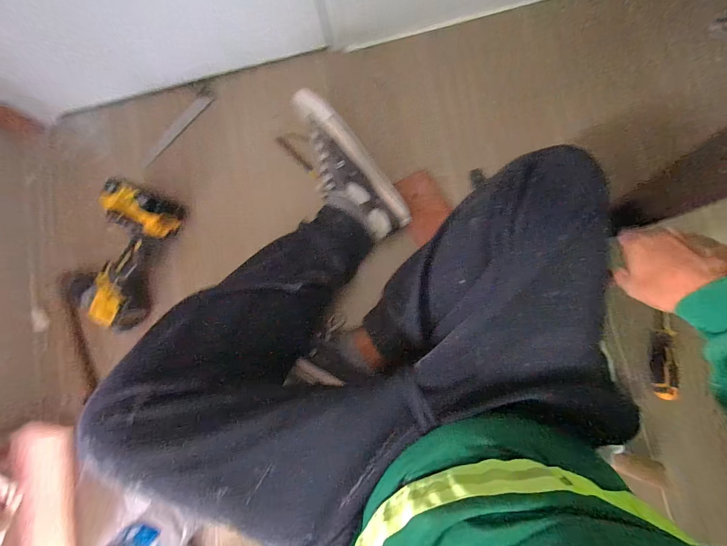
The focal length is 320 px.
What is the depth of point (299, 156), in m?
0.622
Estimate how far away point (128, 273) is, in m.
0.539
